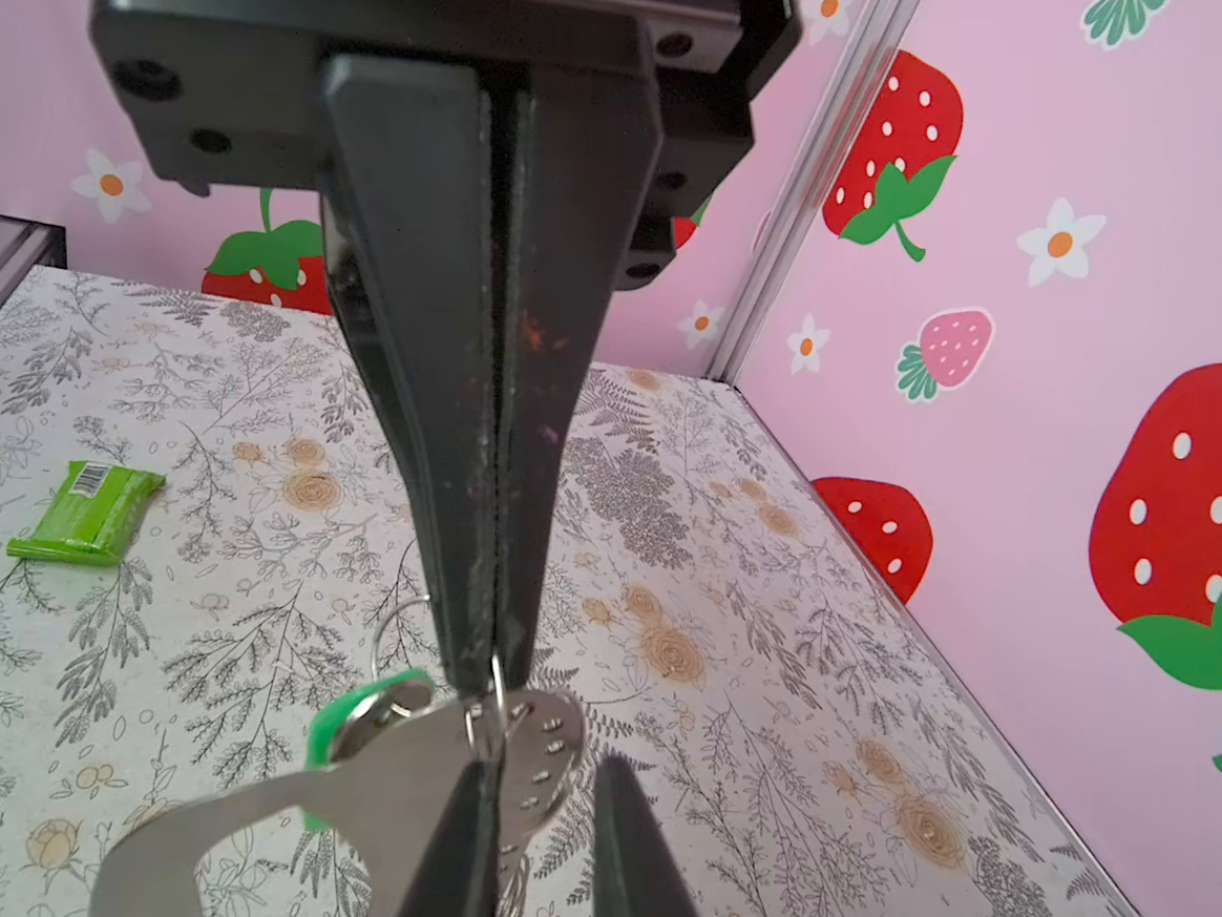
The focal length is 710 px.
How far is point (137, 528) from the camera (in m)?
0.42
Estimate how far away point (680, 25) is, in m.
0.11
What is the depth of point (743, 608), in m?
0.53
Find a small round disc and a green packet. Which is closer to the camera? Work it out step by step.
Small round disc: pixel (547, 746), depth ≈ 11.9 cm
Green packet: pixel (87, 513), depth ≈ 39.9 cm
Depths: 11.9 < 39.9
Closer: small round disc
